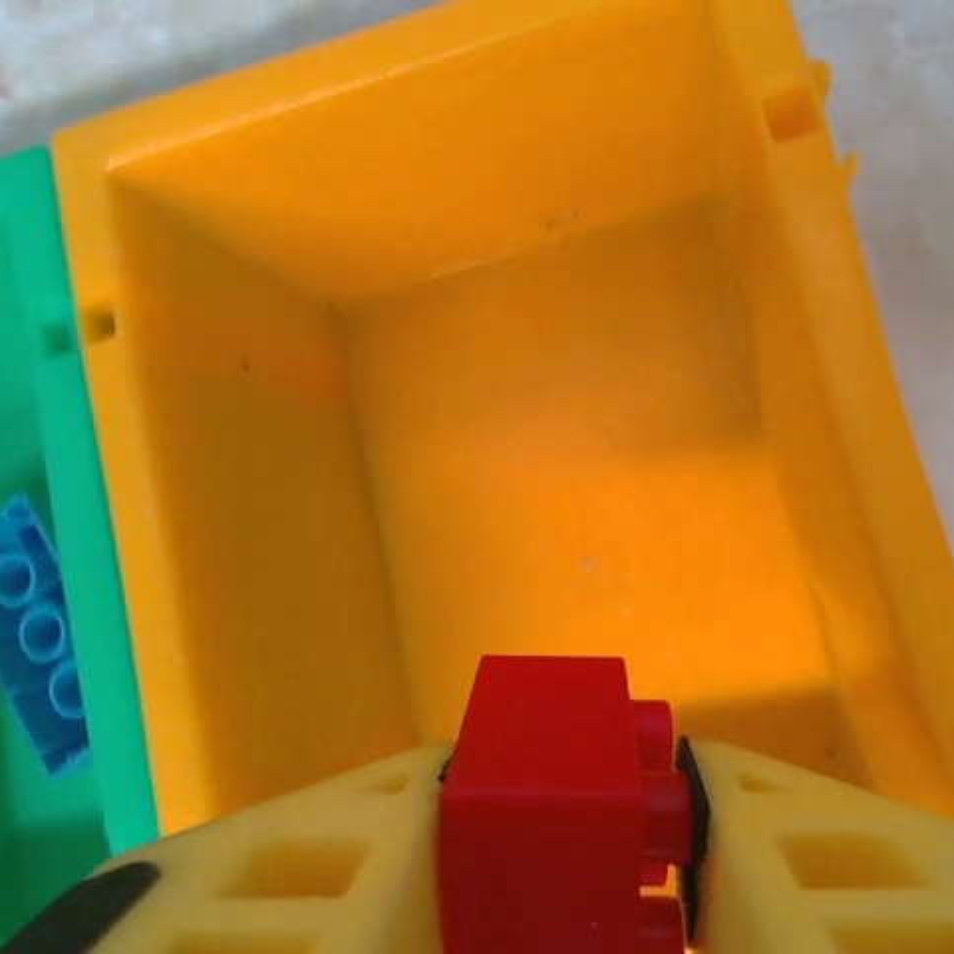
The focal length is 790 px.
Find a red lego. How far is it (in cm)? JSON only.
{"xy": [563, 815], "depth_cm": 7.5}
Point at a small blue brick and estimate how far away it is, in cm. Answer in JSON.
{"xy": [2, 581], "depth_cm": 19.2}
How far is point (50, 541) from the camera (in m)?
0.190
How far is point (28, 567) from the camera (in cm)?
19.2
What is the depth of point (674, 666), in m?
0.181
